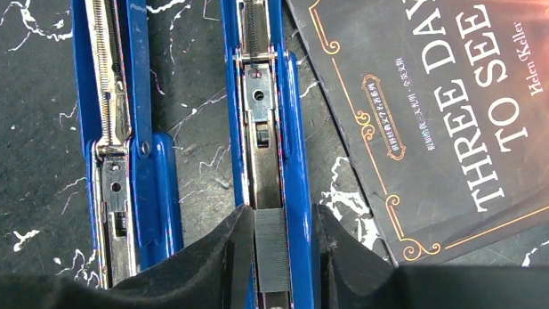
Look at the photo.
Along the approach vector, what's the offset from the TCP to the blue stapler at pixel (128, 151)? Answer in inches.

0.9in

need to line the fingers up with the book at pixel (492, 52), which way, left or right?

Right

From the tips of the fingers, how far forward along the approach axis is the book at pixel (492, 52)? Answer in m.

0.059m

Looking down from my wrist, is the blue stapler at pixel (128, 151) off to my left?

Yes

